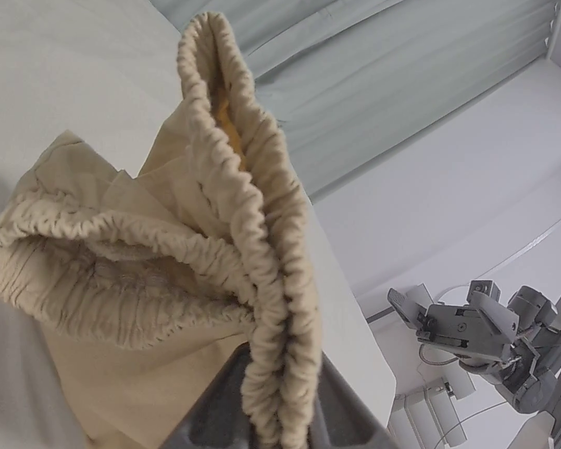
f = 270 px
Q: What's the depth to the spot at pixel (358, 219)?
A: 2.13 meters
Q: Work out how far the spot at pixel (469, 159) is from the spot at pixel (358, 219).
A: 1.02 meters
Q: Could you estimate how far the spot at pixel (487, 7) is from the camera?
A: 1.06 meters
